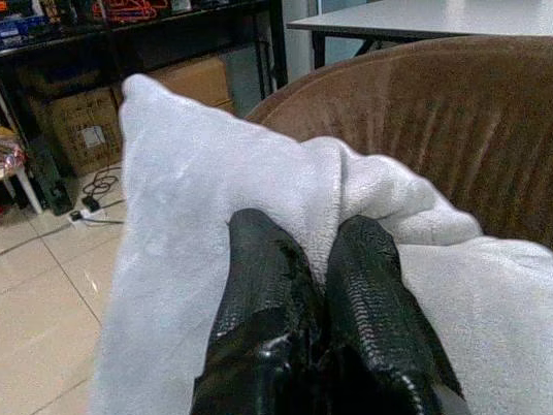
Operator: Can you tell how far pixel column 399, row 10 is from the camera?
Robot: 108cm
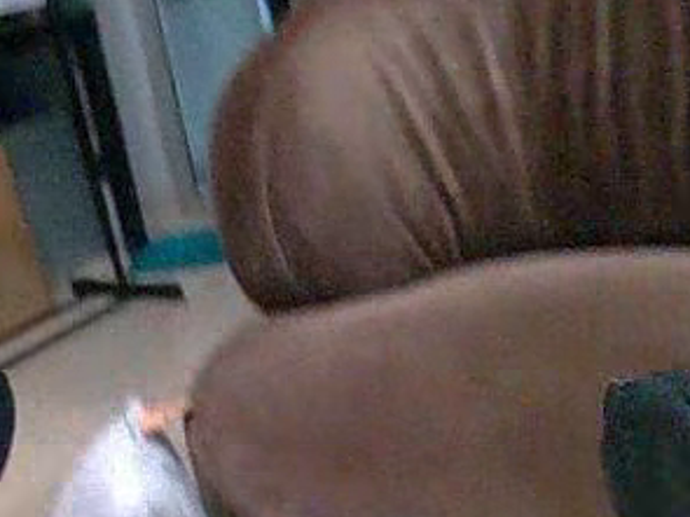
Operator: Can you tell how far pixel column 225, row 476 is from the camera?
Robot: 68cm
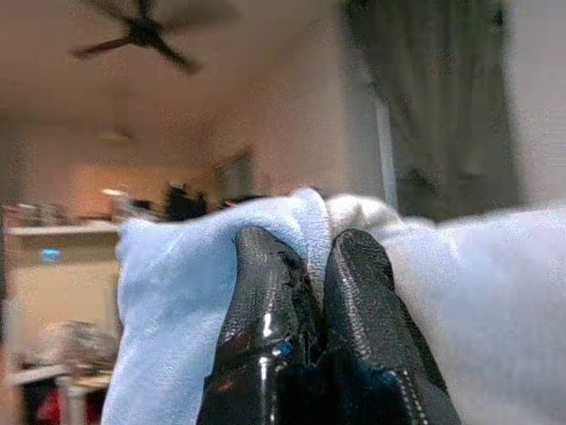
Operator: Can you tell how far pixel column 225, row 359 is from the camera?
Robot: 6cm
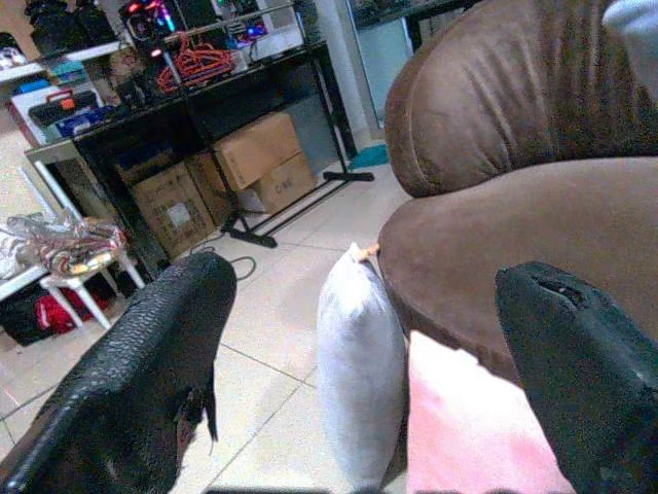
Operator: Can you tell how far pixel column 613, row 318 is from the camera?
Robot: 7cm
